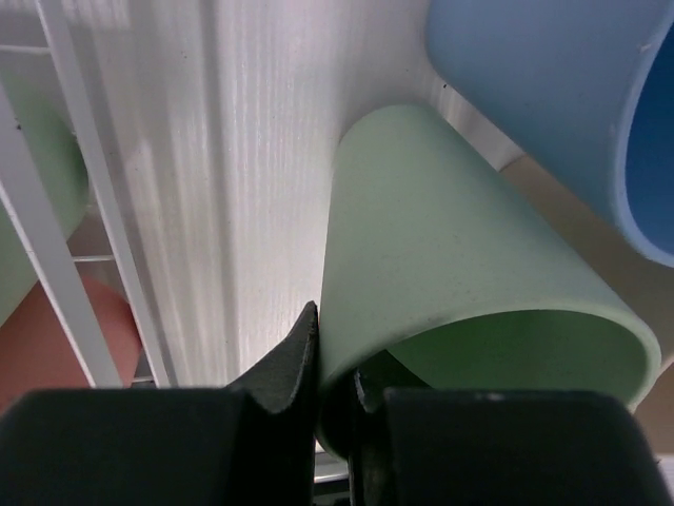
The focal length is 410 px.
(1) If the image were flipped horizontally, which would be further left, the green cup located at <448, 278> or the blue cup located at <572, 76>?
(A) the green cup
(B) the blue cup
Solution: B
(2) Would the left-right distance between the green cup located at <448, 278> and the blue cup located at <572, 76> start shrinking if the green cup located at <448, 278> rolled toward the left of the picture?
(A) yes
(B) no
Solution: B
(3) A graduated filter darkens the photo progressively toward its bottom edge. Which of the blue cup located at <572, 76> or the green cup located at <448, 278> gets darkened more?
(A) the green cup
(B) the blue cup
Solution: A
